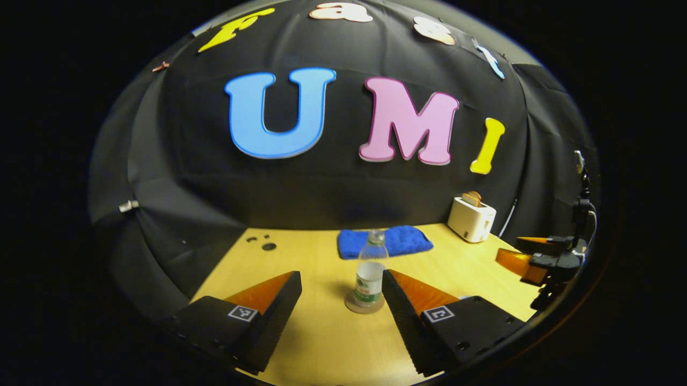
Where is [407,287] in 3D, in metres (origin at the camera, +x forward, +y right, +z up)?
(0.110, 0.051, -0.082)

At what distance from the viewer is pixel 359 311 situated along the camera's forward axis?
289 millimetres

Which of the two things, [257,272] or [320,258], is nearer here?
[257,272]

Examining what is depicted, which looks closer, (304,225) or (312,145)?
(312,145)

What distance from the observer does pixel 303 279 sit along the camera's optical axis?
15.53 inches

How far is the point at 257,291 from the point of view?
0.323 feet

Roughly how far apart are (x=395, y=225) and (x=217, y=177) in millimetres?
731

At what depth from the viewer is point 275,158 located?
50.7 cm

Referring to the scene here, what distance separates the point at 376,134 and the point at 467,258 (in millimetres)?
574

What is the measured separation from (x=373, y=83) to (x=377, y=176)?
14.24 inches

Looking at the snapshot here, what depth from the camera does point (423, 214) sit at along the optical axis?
66.6cm

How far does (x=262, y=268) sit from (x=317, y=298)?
197mm

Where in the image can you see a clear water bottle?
[370,276]

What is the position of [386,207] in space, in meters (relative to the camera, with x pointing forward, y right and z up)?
(0.628, 0.165, -0.048)

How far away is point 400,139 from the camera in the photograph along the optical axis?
1.671 ft

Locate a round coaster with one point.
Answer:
(357,309)

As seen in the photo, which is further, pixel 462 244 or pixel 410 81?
pixel 462 244

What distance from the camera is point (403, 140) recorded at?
51.2 centimetres

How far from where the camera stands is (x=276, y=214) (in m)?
0.598
